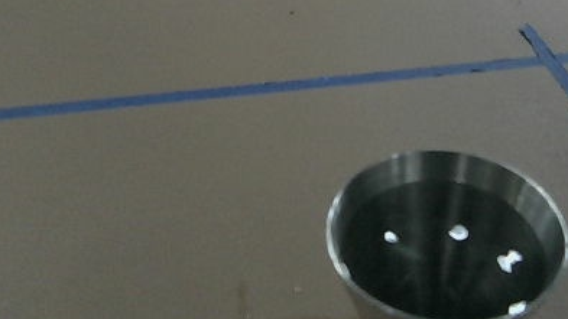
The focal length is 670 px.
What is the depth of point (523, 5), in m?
0.454
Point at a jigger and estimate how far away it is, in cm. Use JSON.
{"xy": [448, 246], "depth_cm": 15.0}
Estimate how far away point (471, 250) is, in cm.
14.8
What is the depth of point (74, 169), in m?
0.310
